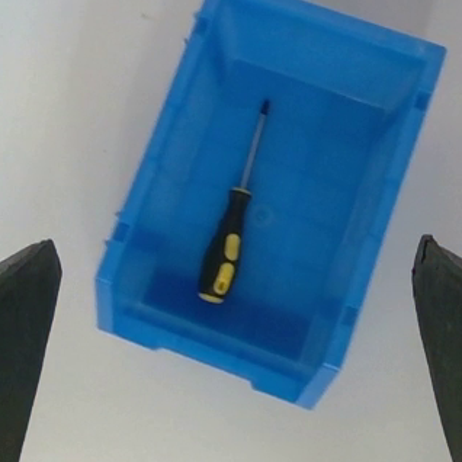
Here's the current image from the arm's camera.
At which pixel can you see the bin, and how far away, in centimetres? (339, 201), 47.8 centimeters
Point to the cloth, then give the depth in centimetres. no cloth in view
